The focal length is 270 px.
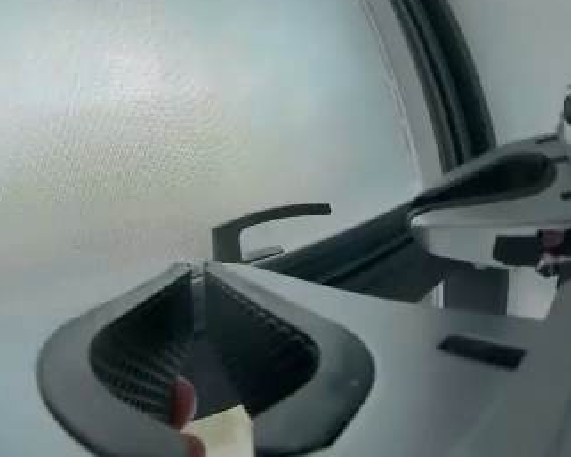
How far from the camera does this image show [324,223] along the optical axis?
0.355 metres

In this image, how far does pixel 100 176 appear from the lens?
208 millimetres

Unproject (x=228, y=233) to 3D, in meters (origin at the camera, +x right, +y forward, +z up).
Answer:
(-0.053, 0.260, -0.006)

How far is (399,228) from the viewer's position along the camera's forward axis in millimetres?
346

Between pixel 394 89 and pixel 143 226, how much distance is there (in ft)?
1.491

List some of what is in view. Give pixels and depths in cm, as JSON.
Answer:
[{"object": "handle", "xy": [269, 219], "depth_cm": 28.9}]

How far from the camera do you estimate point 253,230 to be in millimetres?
281

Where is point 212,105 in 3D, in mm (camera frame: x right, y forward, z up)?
(-74, 262, 131)

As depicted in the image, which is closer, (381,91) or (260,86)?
(260,86)

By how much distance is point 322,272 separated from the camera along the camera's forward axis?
28.4 cm

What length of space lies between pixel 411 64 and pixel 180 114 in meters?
0.398

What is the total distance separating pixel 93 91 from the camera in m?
0.190

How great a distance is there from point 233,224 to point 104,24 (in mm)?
261

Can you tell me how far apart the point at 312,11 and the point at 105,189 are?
0.391 metres

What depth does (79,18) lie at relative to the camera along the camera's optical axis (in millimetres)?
164

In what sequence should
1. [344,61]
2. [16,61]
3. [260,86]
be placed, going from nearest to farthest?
1. [16,61]
2. [260,86]
3. [344,61]

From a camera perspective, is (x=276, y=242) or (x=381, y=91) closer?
(x=276, y=242)

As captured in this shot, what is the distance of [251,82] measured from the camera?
0.939 feet
